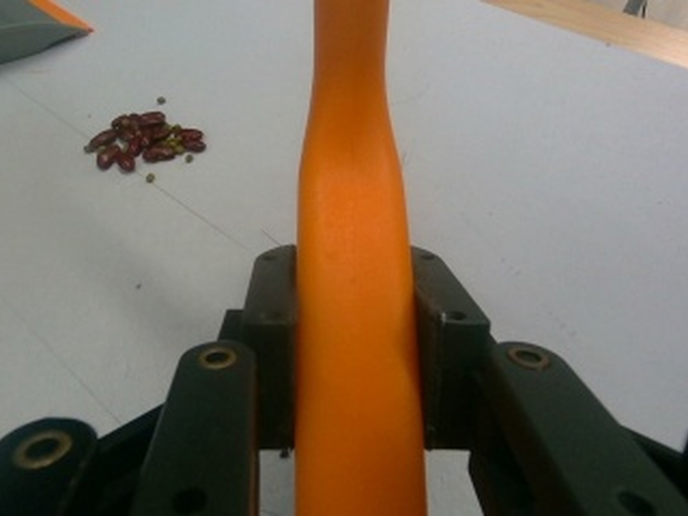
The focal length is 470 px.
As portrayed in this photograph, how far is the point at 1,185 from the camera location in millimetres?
240

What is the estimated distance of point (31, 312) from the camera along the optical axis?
197mm

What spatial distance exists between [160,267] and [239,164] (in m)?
0.077

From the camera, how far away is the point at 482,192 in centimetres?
25.8

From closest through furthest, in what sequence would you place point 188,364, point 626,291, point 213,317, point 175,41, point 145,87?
point 188,364 → point 213,317 → point 626,291 → point 145,87 → point 175,41

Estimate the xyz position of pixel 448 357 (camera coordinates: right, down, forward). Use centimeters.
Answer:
(1.7, 1.6, 7.8)

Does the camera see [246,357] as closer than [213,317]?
Yes

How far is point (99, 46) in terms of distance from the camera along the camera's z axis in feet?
1.053

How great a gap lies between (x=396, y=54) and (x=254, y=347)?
306mm

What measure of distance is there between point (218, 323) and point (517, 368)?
154 millimetres

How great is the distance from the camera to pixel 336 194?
0.095m

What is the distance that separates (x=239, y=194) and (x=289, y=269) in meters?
0.161

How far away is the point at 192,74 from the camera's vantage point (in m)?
0.307

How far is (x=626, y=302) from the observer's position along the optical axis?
22.3cm

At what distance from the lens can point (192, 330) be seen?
7.82 inches

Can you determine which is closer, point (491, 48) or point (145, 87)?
point (145, 87)

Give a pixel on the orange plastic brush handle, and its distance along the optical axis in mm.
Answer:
(353, 267), 89 mm

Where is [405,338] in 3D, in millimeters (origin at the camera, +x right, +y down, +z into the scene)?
(11, 14, 85)
